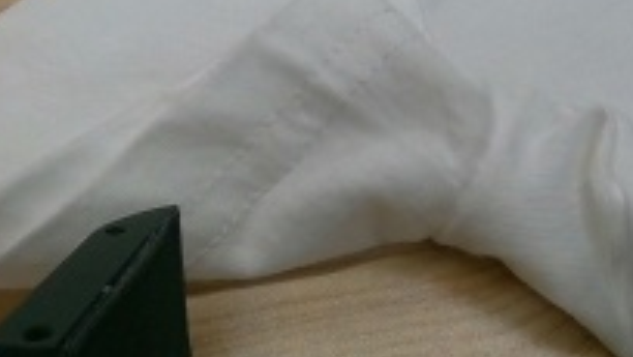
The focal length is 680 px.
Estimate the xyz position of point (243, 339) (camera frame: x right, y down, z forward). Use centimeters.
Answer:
(-1.1, 2.5, 10.6)

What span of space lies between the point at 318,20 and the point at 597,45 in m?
0.067

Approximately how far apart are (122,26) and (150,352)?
0.080 m

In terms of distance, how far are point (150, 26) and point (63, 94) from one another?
0.091 feet

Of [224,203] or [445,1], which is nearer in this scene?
[224,203]

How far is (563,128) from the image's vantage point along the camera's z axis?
0.101 meters

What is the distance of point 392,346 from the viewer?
104 mm

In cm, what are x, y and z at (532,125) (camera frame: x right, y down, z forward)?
(3.4, -0.8, 10.3)

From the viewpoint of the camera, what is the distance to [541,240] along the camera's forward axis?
0.092 meters

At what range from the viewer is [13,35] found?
0.463 feet

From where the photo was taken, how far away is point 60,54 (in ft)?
0.412

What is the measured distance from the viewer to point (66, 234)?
0.098 m

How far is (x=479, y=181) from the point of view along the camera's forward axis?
96 millimetres

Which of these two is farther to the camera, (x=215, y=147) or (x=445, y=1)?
(x=445, y=1)

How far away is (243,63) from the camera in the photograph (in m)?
0.101

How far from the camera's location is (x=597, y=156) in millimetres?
95

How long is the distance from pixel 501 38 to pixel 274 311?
2.90 inches

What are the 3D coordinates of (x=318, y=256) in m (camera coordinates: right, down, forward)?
(0.000, 0.012, 0.101)

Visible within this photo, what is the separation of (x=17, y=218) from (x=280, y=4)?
0.065 metres
